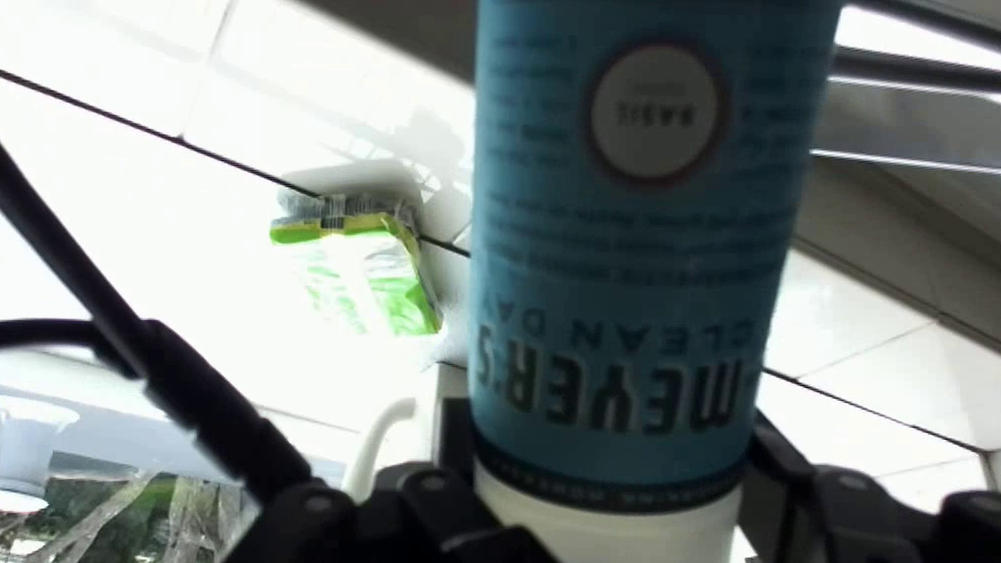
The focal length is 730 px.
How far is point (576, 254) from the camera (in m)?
0.117
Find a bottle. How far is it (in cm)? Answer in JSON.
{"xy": [652, 94], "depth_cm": 10.5}
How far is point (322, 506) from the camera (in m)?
0.114
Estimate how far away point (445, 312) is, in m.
0.499
